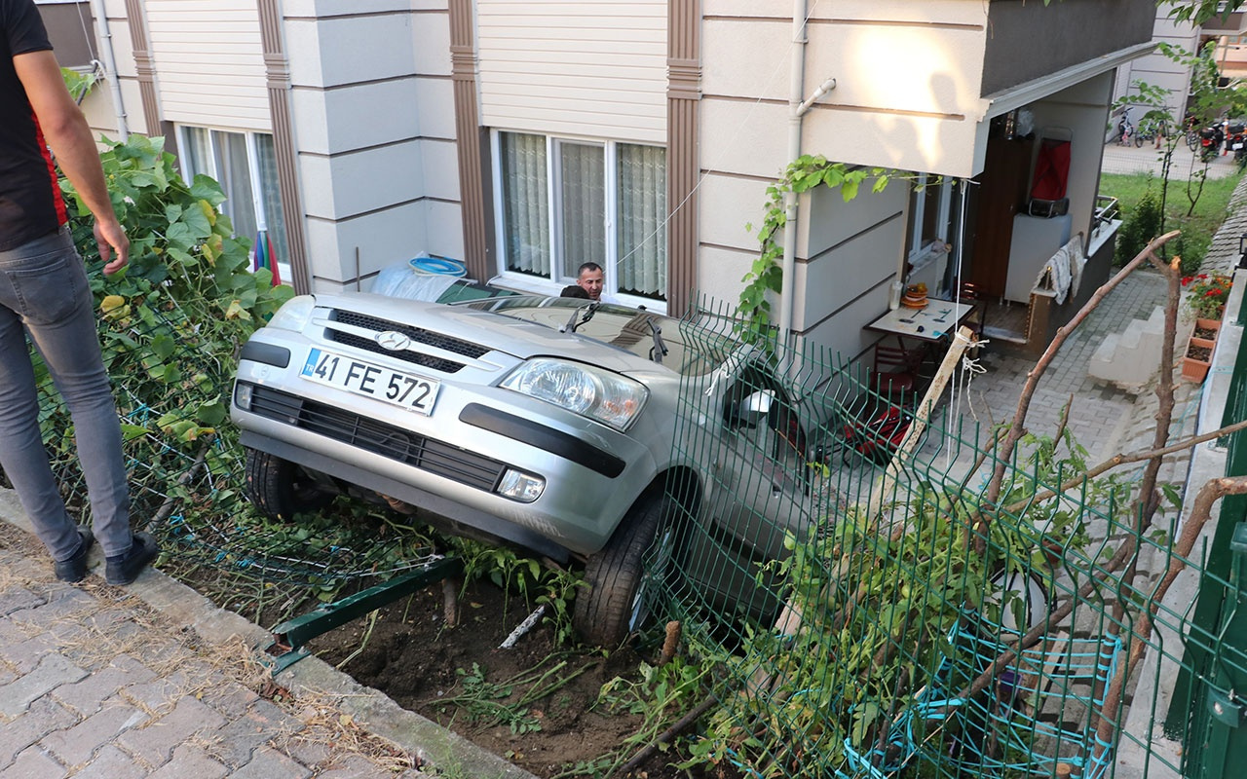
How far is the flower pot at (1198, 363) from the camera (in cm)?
771.1
